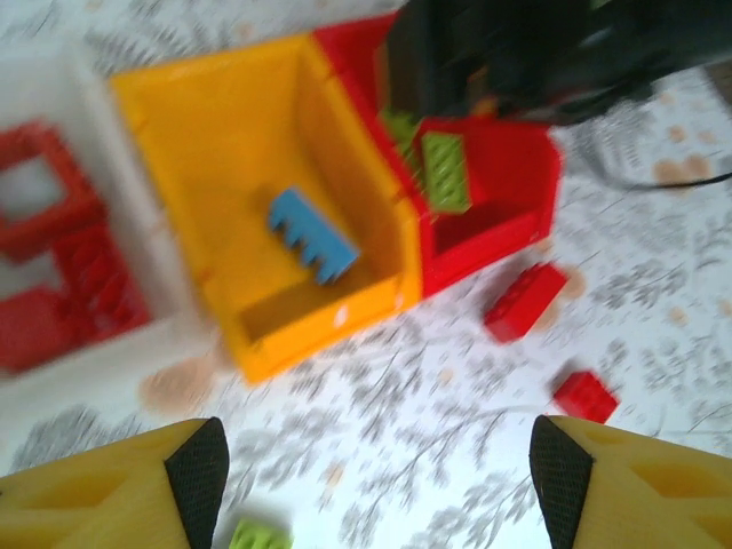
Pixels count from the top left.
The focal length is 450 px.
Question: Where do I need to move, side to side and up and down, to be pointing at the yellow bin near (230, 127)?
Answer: 0.098 metres left and 0.030 metres up in the tool frame.

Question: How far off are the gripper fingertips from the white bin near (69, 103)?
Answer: About 0.279 metres.

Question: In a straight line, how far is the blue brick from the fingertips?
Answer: Distance is 0.203 metres.

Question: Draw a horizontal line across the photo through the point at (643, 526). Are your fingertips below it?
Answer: No.

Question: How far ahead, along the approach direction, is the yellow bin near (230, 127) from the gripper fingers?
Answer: Around 0.247 metres to go.

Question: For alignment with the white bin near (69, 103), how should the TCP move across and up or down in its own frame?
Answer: To line the gripper up with the white bin near (69, 103) in its own frame, it should move 0.179 metres left and 0.050 metres up.

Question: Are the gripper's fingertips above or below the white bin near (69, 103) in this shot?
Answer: In the shot, the gripper's fingertips are below the white bin near (69, 103).

